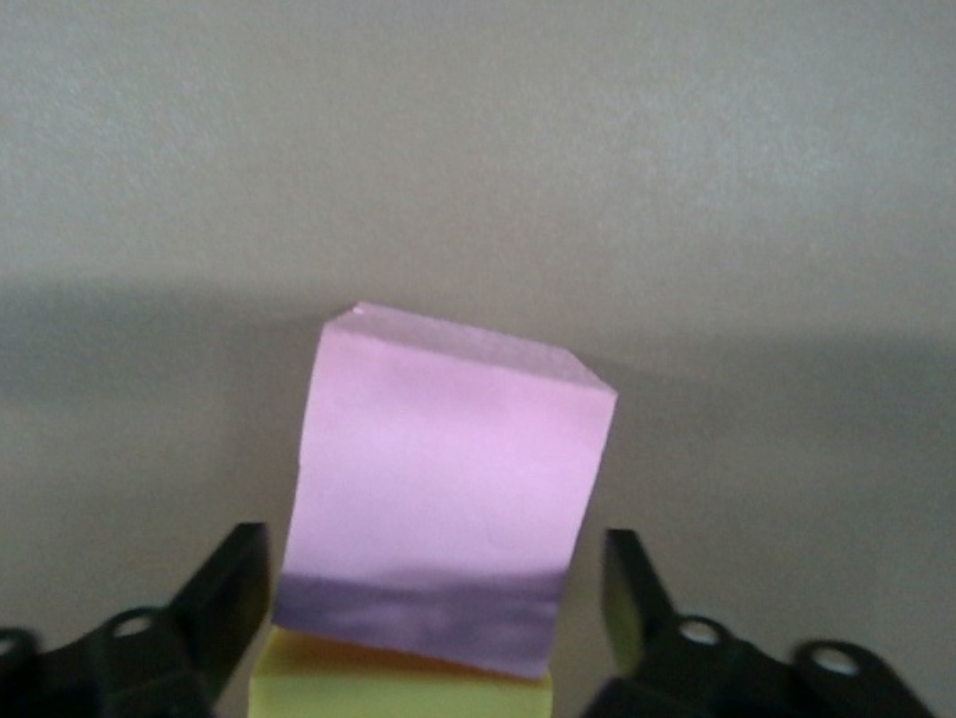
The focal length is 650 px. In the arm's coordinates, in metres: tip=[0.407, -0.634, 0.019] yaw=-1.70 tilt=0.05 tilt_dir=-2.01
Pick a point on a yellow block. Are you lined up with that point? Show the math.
Yellow block: at (407, 688)
Going straight down, the gripper lands at: (436, 568)
Offset right in the picture ≈ -0.006 m
Offset up in the picture ≈ -0.009 m
Picture right, in the arm's axes = (cos(yaw), sin(yaw)) = (cos(-1.70), sin(-1.70)) = (-0.129, -0.992)
Picture up, in the arm's axes = (-sin(yaw), cos(yaw)) = (0.992, -0.129)
Move = offset right × picture right + offset up × picture up = -0.006 × (-0.129, -0.992) + (-0.009) × (0.992, -0.129) = (-0.008, 0.007) m
New position = tip + move = (0.407, -0.634) + (-0.008, 0.007) = (0.399, -0.627) m
Distance to move = √((-0.008)² + 0.007²) = 0.011 m
Lined up (within 0.02 m)? 0.011 < 0.02, so yes
